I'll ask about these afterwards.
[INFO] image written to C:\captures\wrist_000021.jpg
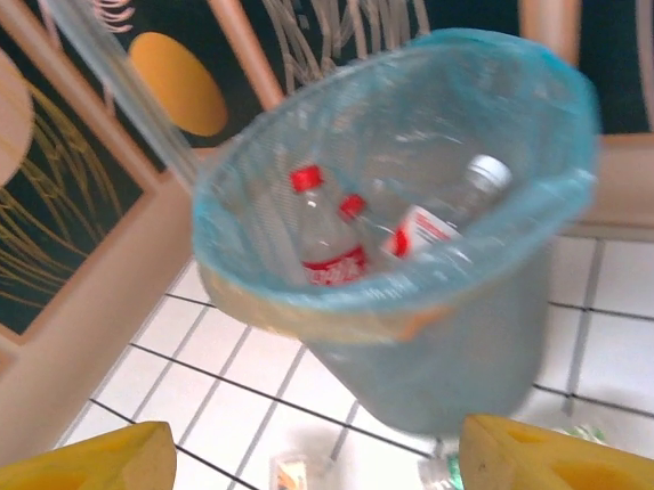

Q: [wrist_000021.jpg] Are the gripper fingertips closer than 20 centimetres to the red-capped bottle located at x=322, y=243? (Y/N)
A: N
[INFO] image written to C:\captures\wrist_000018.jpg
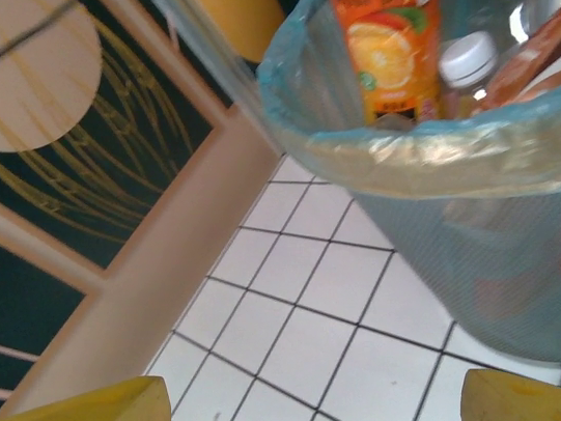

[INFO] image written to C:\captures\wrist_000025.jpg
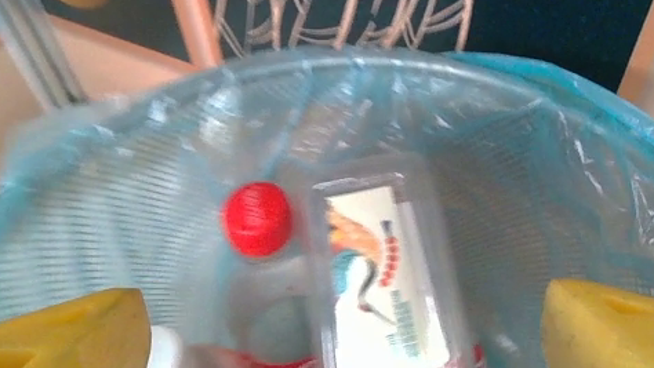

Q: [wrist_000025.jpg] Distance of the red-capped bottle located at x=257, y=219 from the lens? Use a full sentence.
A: Measured from the camera, the red-capped bottle located at x=257, y=219 is 22.8 centimetres away.
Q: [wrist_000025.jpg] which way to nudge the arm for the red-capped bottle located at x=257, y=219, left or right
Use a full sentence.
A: To center on the red-capped bottle located at x=257, y=219, the arm must translate left.
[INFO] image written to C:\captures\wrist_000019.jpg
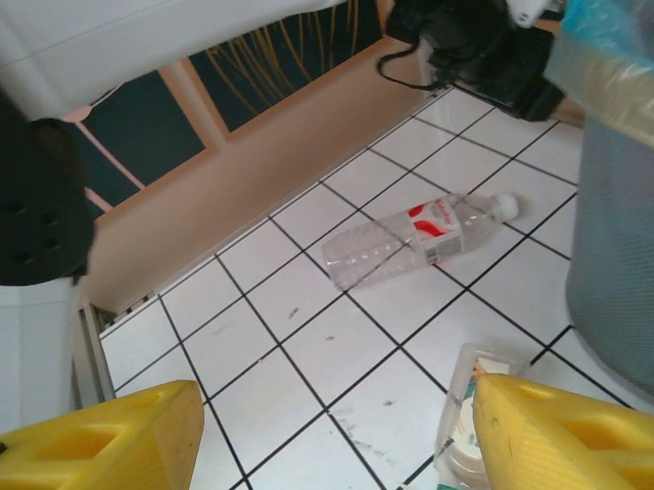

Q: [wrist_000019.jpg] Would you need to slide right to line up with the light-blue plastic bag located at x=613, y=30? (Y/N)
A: Y
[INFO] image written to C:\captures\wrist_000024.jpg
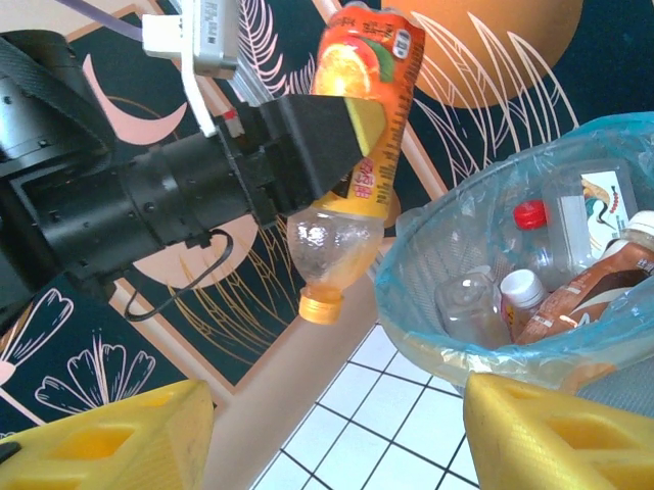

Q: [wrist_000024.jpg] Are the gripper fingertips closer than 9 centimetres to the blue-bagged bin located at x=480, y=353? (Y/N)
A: N
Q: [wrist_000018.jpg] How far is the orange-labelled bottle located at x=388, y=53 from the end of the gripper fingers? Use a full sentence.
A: The orange-labelled bottle located at x=388, y=53 lies roughly 22.0 centimetres from the fingertips.
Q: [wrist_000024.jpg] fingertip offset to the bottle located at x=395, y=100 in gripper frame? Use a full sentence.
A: Expressed in the hand's own frame, the displacement to the bottle located at x=395, y=100 is 3.9 centimetres to the right, 4.4 centimetres up and 19.7 centimetres forward.
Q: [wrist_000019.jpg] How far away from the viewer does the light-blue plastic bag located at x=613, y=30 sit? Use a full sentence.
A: The light-blue plastic bag located at x=613, y=30 has a depth from the camera of 19.0 centimetres.
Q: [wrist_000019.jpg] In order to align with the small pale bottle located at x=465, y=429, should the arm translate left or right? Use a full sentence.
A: Compared with the jaws, the small pale bottle located at x=465, y=429 is off to the right.
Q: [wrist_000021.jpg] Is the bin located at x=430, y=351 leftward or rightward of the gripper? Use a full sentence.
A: In the photo, the bin located at x=430, y=351 is found to the right of the gripper.
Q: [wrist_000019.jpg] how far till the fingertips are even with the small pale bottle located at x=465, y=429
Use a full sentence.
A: Along the tool axis, the small pale bottle located at x=465, y=429 sits beyond the tool tip by 14.4 centimetres.
